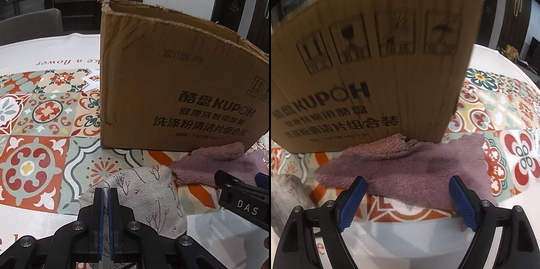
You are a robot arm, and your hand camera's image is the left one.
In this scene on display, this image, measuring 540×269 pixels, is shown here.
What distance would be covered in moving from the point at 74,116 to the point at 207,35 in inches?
7.80

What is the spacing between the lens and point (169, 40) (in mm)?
102

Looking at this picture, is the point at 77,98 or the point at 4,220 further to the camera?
the point at 77,98

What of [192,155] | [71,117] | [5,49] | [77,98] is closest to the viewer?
[192,155]

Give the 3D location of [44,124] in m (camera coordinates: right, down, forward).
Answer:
(-0.127, -0.017, 0.212)

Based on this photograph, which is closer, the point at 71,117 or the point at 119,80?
the point at 119,80

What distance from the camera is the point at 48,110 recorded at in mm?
231

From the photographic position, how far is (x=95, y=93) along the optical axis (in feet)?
0.897

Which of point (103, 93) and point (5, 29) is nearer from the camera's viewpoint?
point (103, 93)

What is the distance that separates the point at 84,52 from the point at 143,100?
1.120 feet

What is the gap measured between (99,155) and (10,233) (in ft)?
0.450

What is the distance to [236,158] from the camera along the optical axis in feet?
0.695

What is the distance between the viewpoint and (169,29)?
0.095 metres

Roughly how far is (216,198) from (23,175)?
0.778 ft

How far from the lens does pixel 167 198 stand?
13.6cm

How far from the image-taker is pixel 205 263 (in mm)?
48

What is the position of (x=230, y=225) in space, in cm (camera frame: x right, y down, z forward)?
(12.5, 10.5, 16.1)

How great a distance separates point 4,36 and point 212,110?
0.779 metres

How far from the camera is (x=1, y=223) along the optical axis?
0.114m

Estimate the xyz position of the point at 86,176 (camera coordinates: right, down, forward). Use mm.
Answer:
(-52, 46, 174)

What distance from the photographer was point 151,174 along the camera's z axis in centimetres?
14.6

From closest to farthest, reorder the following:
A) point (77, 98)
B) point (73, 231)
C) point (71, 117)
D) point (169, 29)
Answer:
point (73, 231)
point (169, 29)
point (71, 117)
point (77, 98)

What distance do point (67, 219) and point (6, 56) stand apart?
0.536m
